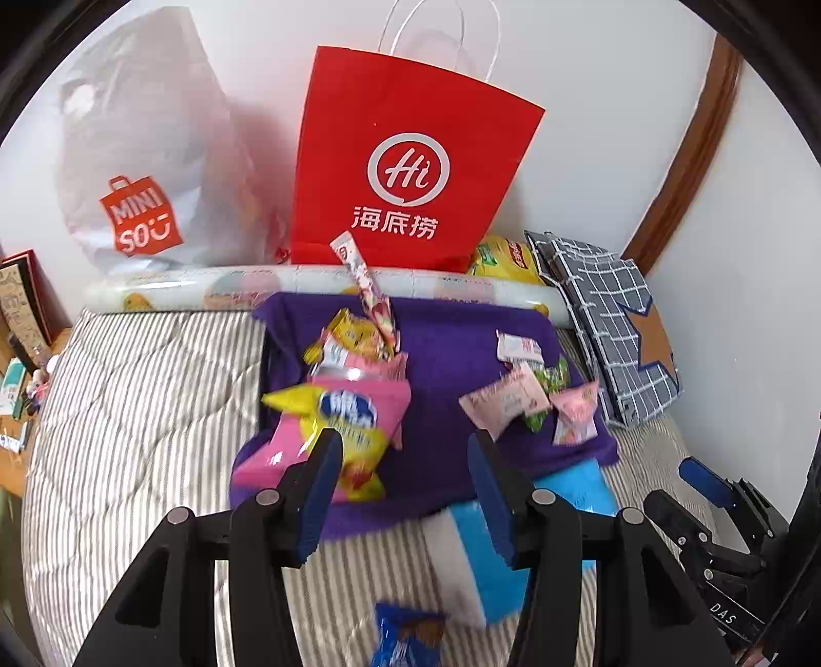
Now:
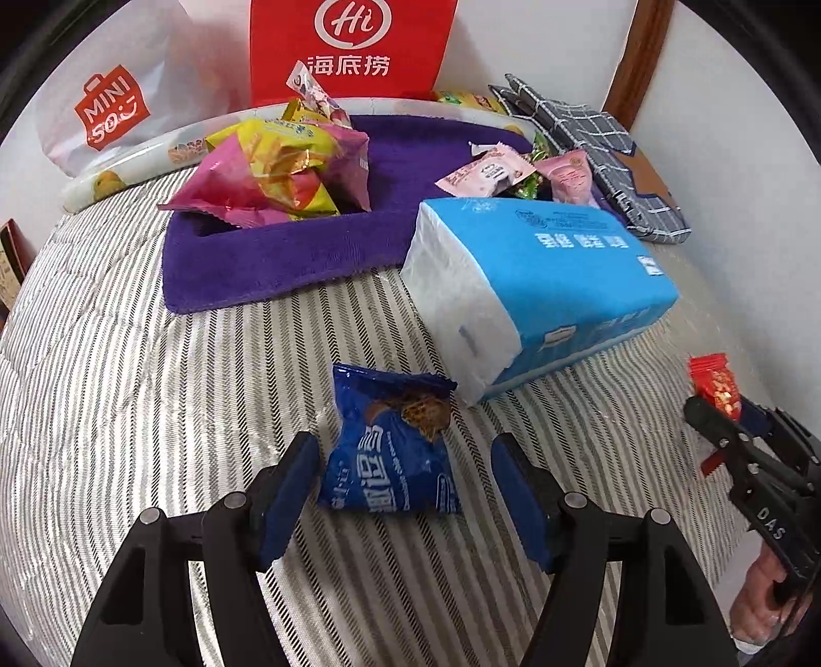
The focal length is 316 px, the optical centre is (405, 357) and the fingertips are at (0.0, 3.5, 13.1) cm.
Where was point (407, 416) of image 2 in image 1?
[419, 636]
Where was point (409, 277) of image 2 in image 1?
[427, 532]
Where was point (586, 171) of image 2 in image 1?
[593, 399]
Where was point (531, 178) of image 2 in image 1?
[542, 411]
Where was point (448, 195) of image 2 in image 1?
[469, 421]
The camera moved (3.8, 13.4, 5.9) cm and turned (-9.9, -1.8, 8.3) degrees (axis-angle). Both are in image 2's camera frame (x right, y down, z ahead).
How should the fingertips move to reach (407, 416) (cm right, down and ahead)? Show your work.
Same point in image 1: (419, 636)
Lens distortion: too large to triangulate
Depth by eye: about 12.5 cm
Right of the camera = (x - centre x) * depth / focal length = (407 - 405) * 12.5 / 316 = 0.1 cm
Down from the camera = (y - centre y) * depth / focal length = (416 - 357) * 12.5 / 316 = 2.3 cm
Offset = (right, down, depth) - fingertips = (0.1, 2.3, 12.5) - (0.0, 3.5, 13.1) = (0.1, -1.2, -0.6) cm
Between the fingers? maybe
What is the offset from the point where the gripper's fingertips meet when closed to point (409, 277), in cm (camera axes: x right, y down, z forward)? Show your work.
Same point in image 1: (427, 532)
Lens distortion: too large to triangulate
Depth by eye: about 17.2 cm
Right of the camera = (x - centre x) * depth / focal length = (409 - 405) * 17.2 / 316 = 0.2 cm
Down from the camera = (y - centre y) * depth / focal length = (277 - 357) * 17.2 / 316 = -4.4 cm
Offset = (right, down, depth) - fingertips = (0.2, -4.4, 17.2) - (0.0, 3.5, 13.1) = (0.2, -7.9, 4.1) cm
Between the fingers? no
